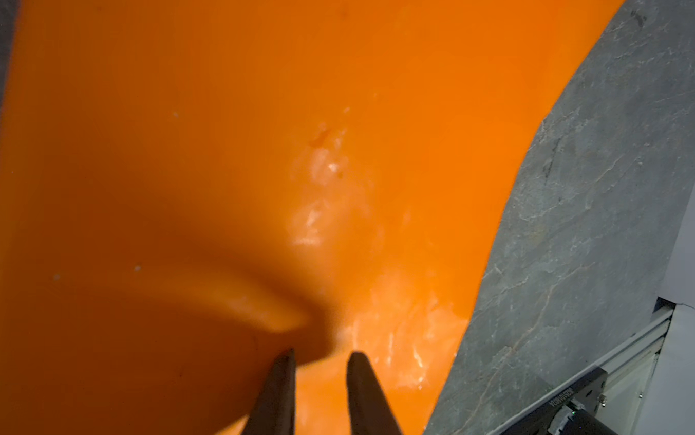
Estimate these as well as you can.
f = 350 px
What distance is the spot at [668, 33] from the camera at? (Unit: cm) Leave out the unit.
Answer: 32.9
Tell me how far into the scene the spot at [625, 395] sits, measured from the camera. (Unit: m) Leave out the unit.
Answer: 0.601
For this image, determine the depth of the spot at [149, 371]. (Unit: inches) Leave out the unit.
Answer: 2.9
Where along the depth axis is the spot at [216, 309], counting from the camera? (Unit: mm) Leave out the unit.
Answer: 78
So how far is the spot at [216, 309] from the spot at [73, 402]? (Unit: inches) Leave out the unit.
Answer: 1.2
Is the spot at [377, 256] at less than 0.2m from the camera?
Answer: yes
